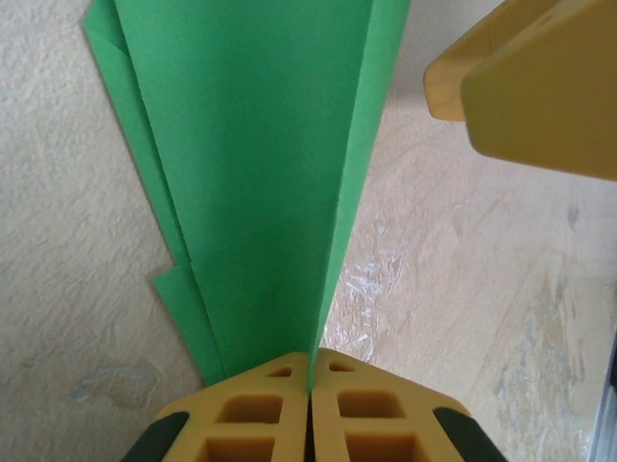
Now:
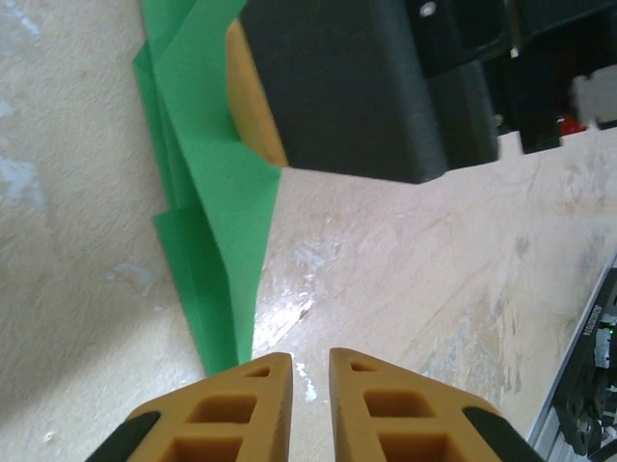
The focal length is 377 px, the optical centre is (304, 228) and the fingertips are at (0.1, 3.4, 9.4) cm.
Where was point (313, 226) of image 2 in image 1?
[364, 242]
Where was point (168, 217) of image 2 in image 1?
[171, 274]
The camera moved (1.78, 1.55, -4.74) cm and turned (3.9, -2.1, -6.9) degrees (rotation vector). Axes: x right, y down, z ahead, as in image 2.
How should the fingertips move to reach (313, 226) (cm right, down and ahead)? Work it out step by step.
Same point in image 1: (364, 242)
Lens distortion: small
Corrected for the turn = (364, 242) rotated by (-3.9, 2.1, 6.9) degrees = (375, 276)
Parallax in x = 375 − 313 = 62 px
Pixels from centre = 375 − 304 = 71 px
Depth = (focal length × move right − pixels from centre × move ahead) ÷ parallax = (377 × 1.78 − 71 × (-4.74)) ÷ 62 = (671.06 − (-336.54)) ÷ 62 = 1007.6 ÷ 62 = 16.3 cm
Right of the camera = (x − centre x) × depth ÷ focal length = (313 − 304) × 16.3 ÷ 377 = 0.4 cm
Down from the camera = (y − centre y) × depth ÷ focal length = (226 − 228) × 16.3 ÷ 377 = -0.1 cm
Offset = (right, down, depth) − fingertips = (0.4, -0.1, 16.3) − (0.1, 3.4, 9.4) = (0.3, -3.5, 6.9) cm
If I closed now, would that point be between the fingertips? no
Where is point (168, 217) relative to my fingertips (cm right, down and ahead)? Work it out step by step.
Same point in image 1: (171, 274)
Lens distortion: small
Corrected for the turn = (171, 274) rotated by (-3.9, 2.1, 6.9) degrees = (179, 284)
Parallax in y = 284 − 217 = 67 px
Pixels from centre = 284 − 228 = 56 px
Depth = (focal length × move down − pixels from centre × move ahead) ÷ parallax = (377 × 1.55 − 56 × (-4.74)) ÷ 67 = (584.35 − (-265.44)) ÷ 67 = 849.79 ÷ 67 = 12.7 cm
Right of the camera = (x − centre x) × depth ÷ focal length = (168 − 304) × 12.7 ÷ 377 = -4.6 cm
Down from the camera = (y − centre y) × depth ÷ focal length = (217 − 228) × 12.7 ÷ 377 = -0.4 cm
Offset = (right, down, depth) − fingertips = (-4.6, -0.4, 12.7) − (0.1, 3.4, 9.4) = (-4.7, -3.8, 3.3) cm
If I closed now, would that point be between the fingertips? no
